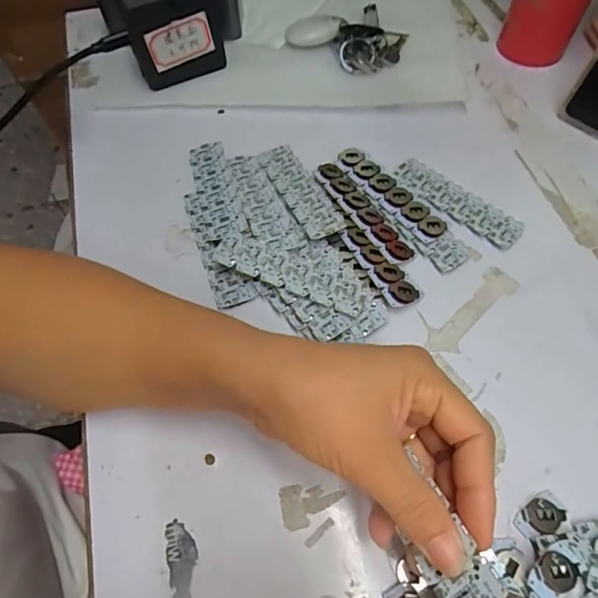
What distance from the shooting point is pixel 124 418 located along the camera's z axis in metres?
0.282

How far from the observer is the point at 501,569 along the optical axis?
23.7 centimetres

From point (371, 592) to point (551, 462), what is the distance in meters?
0.131

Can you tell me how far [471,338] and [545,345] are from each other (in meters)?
0.051

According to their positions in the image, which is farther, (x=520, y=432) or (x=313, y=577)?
(x=520, y=432)

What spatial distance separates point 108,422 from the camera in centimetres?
28.0

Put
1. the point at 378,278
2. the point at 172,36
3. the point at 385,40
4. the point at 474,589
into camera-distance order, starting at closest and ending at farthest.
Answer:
the point at 474,589 → the point at 378,278 → the point at 172,36 → the point at 385,40

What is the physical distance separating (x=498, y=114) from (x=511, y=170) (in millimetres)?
70

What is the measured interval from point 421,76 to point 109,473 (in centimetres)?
42.3

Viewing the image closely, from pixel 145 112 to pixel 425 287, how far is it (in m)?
0.301

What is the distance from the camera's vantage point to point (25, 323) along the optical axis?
0.781 feet

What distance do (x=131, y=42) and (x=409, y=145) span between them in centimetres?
25.4

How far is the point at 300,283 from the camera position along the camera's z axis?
30.6 centimetres

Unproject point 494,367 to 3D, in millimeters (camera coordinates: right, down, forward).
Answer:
(130, 46, 297)

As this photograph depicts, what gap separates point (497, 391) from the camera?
0.289 m

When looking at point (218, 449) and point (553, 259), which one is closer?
point (218, 449)

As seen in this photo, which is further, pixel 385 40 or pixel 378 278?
pixel 385 40

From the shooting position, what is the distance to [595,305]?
0.317m

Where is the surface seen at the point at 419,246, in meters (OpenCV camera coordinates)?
(0.091, -0.040, 0.337)

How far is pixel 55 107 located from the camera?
23.63 inches

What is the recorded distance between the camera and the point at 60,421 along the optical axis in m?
0.482

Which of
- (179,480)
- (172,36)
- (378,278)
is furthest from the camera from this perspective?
(172,36)

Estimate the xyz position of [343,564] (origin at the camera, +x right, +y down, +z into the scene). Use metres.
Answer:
(0.024, 0.146, 0.245)
